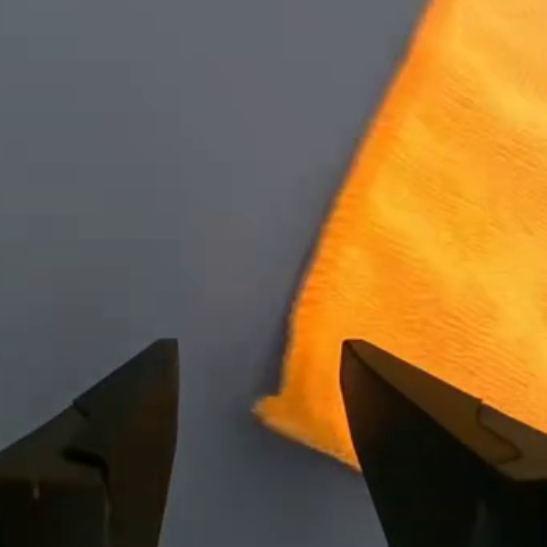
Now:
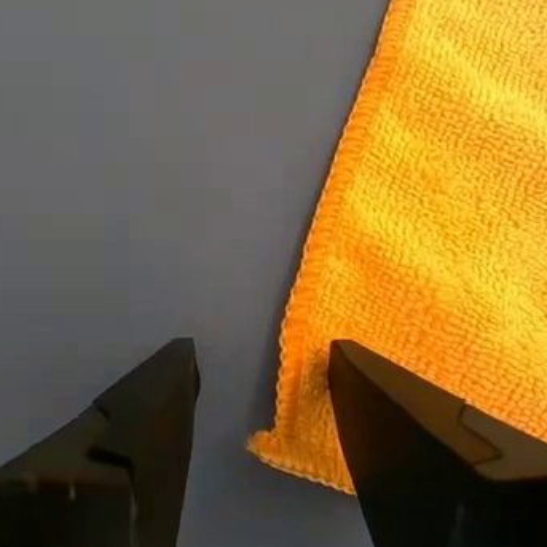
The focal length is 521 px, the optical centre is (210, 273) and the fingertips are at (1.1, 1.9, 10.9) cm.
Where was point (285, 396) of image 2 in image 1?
[291, 367]
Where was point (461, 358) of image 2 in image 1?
[460, 348]
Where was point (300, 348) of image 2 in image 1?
[310, 327]
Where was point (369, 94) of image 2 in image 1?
[396, 97]
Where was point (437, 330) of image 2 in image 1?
[440, 322]
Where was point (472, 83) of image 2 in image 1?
[498, 93]
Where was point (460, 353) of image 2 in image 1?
[459, 344]
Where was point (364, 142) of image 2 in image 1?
[387, 142]
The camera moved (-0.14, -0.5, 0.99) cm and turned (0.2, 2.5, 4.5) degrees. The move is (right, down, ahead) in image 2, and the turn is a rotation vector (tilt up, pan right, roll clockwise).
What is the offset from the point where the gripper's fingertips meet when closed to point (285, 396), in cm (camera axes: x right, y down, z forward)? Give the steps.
Same point in image 1: (291, 367)
Lens distortion: small
With the camera's turn undone = (291, 367) rotated by (-0.2, -2.5, -4.5) degrees = (275, 363)
Disparity in y = 363 - 396 = -33 px
Pixels from centre = 363 - 273 = 90 px
Depth = (focal length × move down - pixels from centre × move ahead) / disparity = (521 × (-0.5) - 90 × 0.99) / (-33) = (-260.5 - 89.1) / (-33) = -349.6 / (-33) = 10.6 cm
Right of the camera = (x - centre x) × depth / focal length = (285 - 210) × 10.6 / 521 = 1.5 cm
Down from the camera = (y - centre y) × depth / focal length = (396 - 273) × 10.6 / 521 = 2.5 cm
Offset = (right, down, depth) - fingertips = (1.5, 2.5, 10.6) - (1.1, 1.9, 10.9) = (0.4, 0.6, -0.3) cm
Would the fingertips close on that exact spot? yes
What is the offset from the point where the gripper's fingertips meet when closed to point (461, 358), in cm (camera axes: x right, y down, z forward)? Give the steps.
Same point in image 1: (460, 348)
Lens distortion: small
With the camera's turn undone = (460, 348) rotated by (-0.2, -2.5, -4.5) degrees = (438, 330)
Disparity in y = 330 - 358 = -28 px
Pixels from centre = 330 - 273 = 57 px
Depth = (focal length × move down - pixels from centre × move ahead) / disparity = (521 × (-0.5) - 57 × 0.99) / (-28) = (-260.5 - 56.43) / (-28) = -316.93 / (-28) = 11.3 cm
Right of the camera = (x - centre x) × depth / focal length = (461 - 210) × 11.3 / 521 = 5.4 cm
Down from the camera = (y - centre y) × depth / focal length = (358 - 273) × 11.3 / 521 = 1.8 cm
Offset = (right, down, depth) - fingertips = (5.4, 1.8, 11.3) - (1.1, 1.9, 10.9) = (4.3, -0.1, 0.4) cm
Would the fingertips close on that exact spot? maybe
